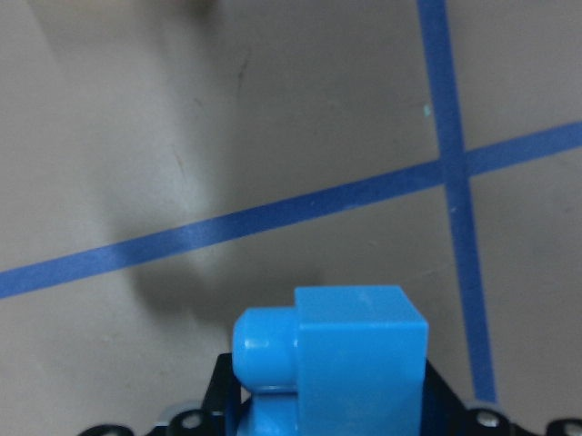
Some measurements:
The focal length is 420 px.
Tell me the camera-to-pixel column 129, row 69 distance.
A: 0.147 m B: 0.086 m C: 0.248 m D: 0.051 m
A
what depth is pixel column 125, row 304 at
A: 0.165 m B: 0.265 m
A
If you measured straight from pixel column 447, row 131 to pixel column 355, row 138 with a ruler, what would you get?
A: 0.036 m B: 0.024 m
A
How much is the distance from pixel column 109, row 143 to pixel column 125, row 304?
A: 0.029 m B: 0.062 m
B
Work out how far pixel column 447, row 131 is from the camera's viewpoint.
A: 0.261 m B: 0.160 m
B
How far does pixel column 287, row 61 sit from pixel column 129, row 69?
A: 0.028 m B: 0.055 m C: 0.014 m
B
